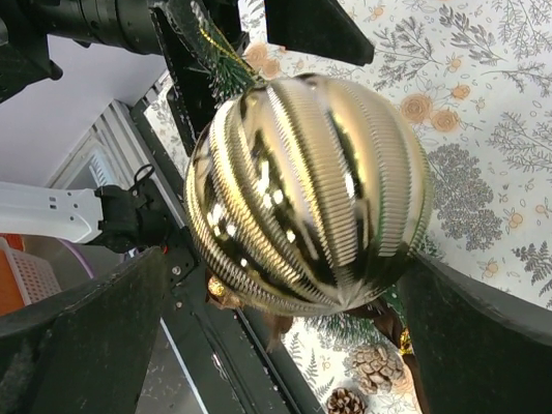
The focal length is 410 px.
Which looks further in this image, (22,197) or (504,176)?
(22,197)

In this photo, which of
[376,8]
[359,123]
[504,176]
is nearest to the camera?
[359,123]

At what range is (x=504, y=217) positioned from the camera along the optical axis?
17.39 inches

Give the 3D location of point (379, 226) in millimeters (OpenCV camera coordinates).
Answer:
(29, 5, 112)

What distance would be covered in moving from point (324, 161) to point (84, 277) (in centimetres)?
78.6

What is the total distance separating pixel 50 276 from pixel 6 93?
632 mm

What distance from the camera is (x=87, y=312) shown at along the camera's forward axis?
0.296 feet

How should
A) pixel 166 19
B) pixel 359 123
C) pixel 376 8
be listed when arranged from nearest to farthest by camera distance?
pixel 359 123 < pixel 166 19 < pixel 376 8

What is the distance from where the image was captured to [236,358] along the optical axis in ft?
1.920

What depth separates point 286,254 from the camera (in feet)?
0.362

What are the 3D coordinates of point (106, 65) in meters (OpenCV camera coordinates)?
(-0.318, -0.265, 0.758)

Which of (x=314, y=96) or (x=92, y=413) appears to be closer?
(x=92, y=413)

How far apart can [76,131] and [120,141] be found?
0.120 meters

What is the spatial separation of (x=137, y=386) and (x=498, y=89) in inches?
19.49

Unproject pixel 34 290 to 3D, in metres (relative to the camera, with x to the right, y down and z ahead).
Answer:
(-0.434, 0.150, 0.733)

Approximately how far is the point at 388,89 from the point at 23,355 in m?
0.532

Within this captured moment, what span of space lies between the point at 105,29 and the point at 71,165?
0.701 meters

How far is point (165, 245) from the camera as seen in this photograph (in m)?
0.669

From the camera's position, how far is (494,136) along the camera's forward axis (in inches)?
18.06

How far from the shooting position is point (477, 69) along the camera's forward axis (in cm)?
47.9

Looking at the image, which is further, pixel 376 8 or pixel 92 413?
pixel 376 8

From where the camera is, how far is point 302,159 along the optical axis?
10.5cm

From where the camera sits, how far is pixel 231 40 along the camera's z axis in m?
0.263
